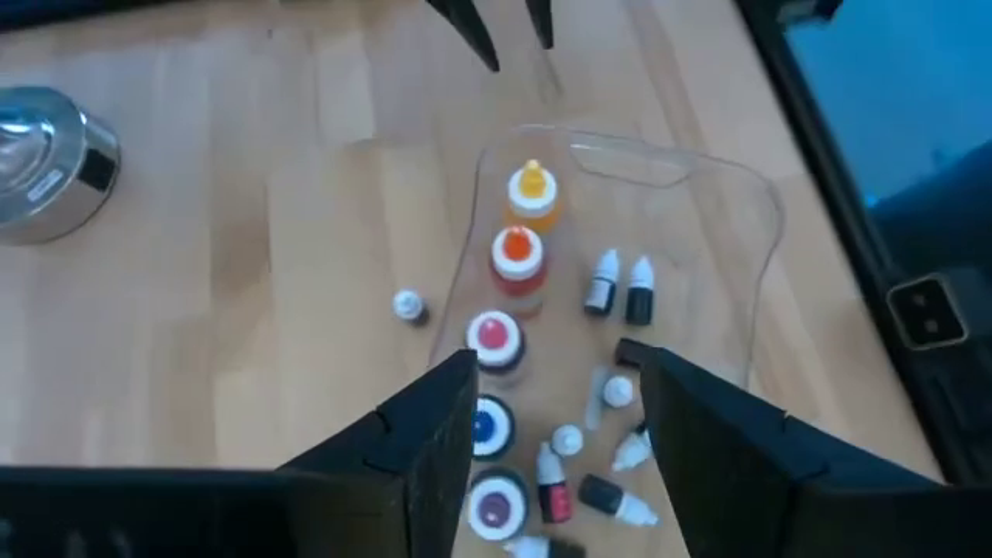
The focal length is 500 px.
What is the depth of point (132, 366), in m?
0.368
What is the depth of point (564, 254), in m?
0.381
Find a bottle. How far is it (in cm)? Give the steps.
Location: (532, 186)
Endpoints: (509, 197), (557, 197)
Span in the image = 557 − 509 = 48 px
Physical span ≈ 2.8 cm
Depth = focal length × physical span ÷ span in the image = 500 × 2.8 ÷ 48 = 29.2 cm
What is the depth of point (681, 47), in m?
0.437
